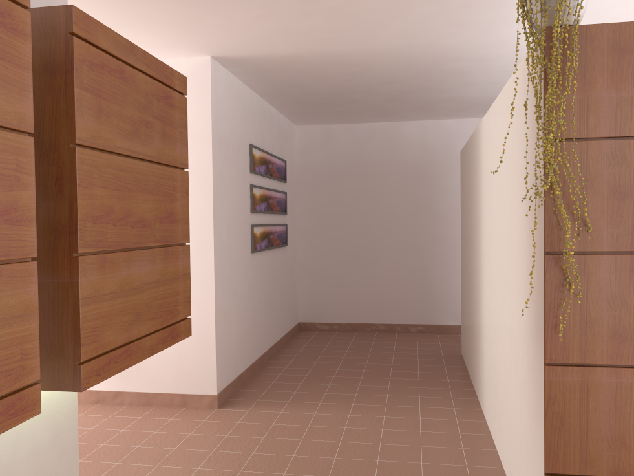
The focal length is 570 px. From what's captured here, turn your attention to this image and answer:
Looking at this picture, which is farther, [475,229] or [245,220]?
[245,220]

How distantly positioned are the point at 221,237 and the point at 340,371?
172 centimetres

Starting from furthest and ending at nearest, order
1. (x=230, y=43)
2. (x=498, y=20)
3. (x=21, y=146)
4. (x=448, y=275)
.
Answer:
1. (x=448, y=275)
2. (x=230, y=43)
3. (x=498, y=20)
4. (x=21, y=146)

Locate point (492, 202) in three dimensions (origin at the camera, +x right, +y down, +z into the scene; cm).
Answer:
(104, -21, 339)

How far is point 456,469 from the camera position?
3.04 metres

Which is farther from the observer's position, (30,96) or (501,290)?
(501,290)

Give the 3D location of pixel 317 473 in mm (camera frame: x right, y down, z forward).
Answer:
(0, 1239, 3013)

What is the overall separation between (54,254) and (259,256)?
3.48 m

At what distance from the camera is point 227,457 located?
3234mm

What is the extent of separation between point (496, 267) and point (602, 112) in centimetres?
141

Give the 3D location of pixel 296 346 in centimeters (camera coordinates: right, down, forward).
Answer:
(-22, 116, 613)

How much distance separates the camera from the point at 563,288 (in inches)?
80.7

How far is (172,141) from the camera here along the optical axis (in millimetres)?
2480

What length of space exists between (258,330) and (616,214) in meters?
3.67

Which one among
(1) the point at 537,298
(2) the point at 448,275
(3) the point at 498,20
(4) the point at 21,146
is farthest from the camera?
(2) the point at 448,275

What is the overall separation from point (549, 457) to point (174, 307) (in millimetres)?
1589

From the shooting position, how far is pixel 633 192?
6.56 feet

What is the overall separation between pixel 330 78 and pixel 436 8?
1.62m

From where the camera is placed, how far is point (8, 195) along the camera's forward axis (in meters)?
1.47

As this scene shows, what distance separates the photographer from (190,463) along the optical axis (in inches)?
124

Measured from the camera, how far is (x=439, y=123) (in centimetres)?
670

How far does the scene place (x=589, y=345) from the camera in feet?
6.69

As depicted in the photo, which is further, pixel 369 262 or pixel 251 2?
pixel 369 262
